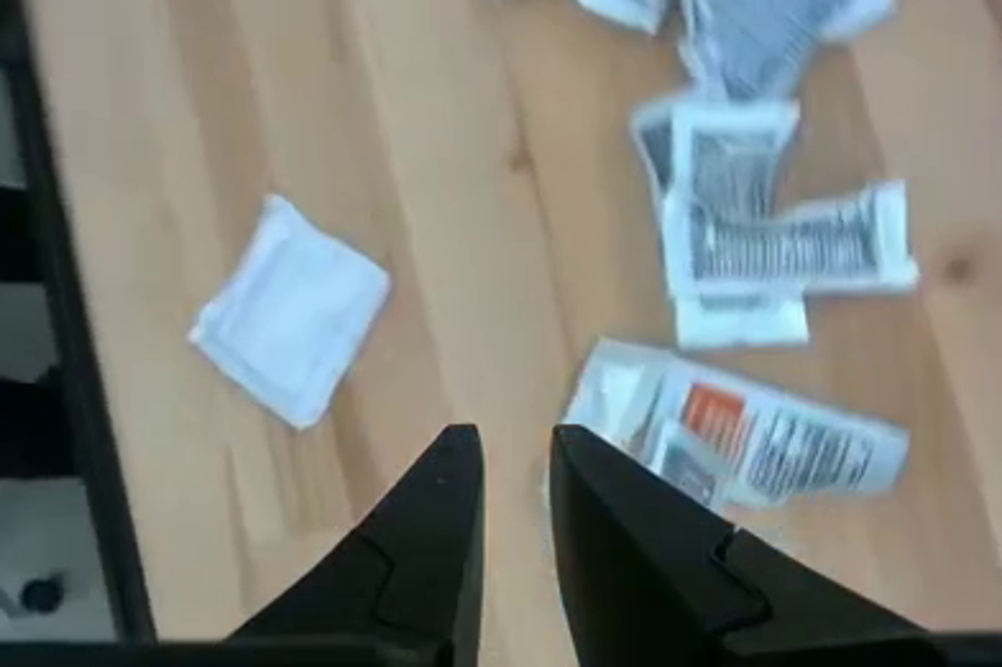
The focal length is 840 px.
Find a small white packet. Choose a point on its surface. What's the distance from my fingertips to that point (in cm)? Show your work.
Where the fingertips would meet: at (535, 470), depth: about 10.9 cm
Small white packet: at (285, 323), depth: about 28.0 cm
Ahead = object depth - fingertip depth = 28.0 - 10.9 = 17.1 cm
Right of the fingertips: about -6.7 cm
Down from the fingertips: about -2.0 cm
Total distance = sqrt(ahead^2 + right^2 + down^2) = sqrt(17.1^2 + (-6.7)^2 + (-2.0)^2) = 18.5 cm
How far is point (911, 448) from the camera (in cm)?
20.7
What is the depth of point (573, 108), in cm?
24.0
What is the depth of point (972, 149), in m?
0.20
